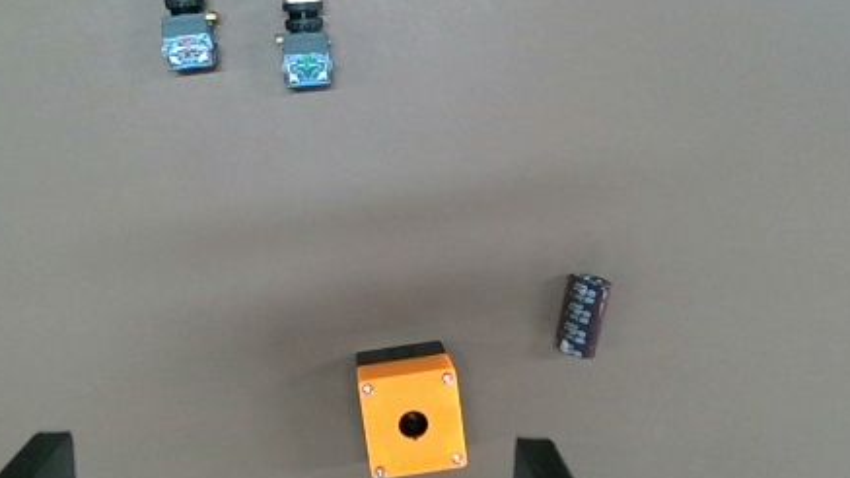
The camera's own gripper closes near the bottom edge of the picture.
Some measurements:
In the left-right direction, the orange box at (409, 383) is displaced from the claw by 5.7 cm right.
Looking down the gripper's axis, the fingertips are behind the orange box at (409, 383) by 37.5 cm.
